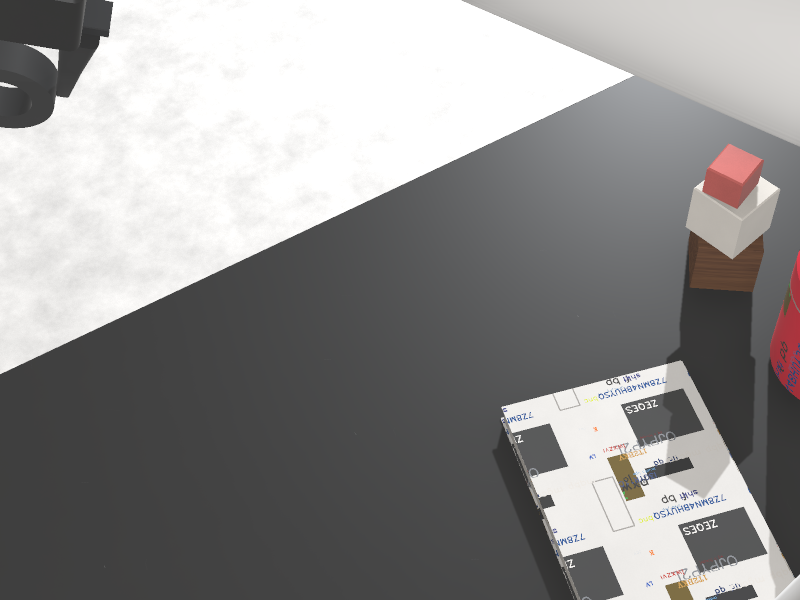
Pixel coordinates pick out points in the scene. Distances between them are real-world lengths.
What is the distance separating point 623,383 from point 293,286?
0.241 metres

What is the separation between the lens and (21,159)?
2.134m

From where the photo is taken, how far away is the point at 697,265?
980mm

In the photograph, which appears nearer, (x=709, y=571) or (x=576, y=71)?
(x=709, y=571)

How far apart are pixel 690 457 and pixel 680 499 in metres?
0.032

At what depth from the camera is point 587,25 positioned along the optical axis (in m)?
0.318

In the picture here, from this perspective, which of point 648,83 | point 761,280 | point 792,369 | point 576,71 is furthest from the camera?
point 576,71

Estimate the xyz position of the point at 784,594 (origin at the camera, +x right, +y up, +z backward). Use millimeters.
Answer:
(108, -83, -402)

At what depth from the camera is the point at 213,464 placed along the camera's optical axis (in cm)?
91.7

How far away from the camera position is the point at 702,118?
1102 mm

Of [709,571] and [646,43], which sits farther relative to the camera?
[709,571]

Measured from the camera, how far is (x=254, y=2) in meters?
2.346

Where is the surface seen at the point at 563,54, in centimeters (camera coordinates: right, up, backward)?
(25.8, 38.7, -225.5)

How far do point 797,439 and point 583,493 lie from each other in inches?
5.93

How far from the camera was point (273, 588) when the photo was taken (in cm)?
86.2

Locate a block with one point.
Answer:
(732, 176)

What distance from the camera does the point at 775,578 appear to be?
84.5 centimetres

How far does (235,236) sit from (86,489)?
114.5 centimetres
